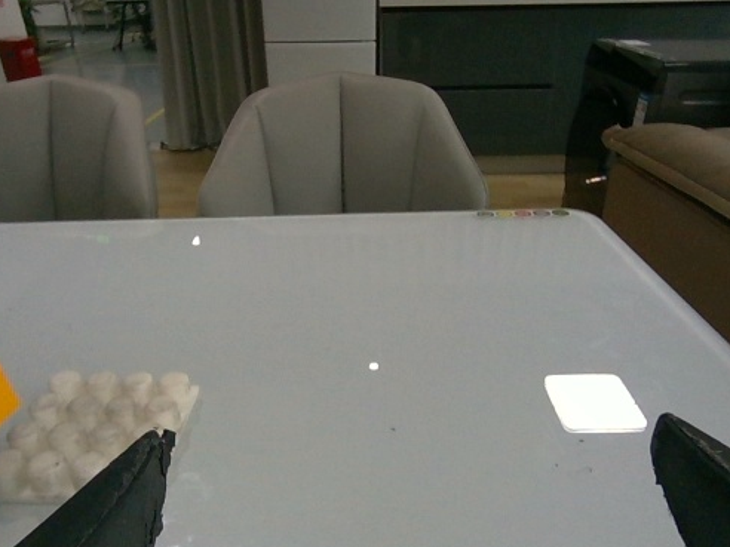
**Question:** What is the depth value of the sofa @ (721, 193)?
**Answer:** Depth: 44.3 inches.

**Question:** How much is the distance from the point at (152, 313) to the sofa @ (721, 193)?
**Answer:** roughly 40.7 inches

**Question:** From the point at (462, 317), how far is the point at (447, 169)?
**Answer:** About 13.7 inches apart.

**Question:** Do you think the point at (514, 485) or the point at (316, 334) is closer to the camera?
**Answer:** The point at (514, 485).

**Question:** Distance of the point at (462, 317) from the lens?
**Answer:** Roughly 25.3 inches.

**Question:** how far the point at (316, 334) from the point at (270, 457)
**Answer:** The distance is about 7.1 inches.

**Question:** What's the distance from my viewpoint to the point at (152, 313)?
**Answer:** About 25.5 inches.

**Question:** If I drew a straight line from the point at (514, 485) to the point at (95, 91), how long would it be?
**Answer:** 34.7 inches or so.

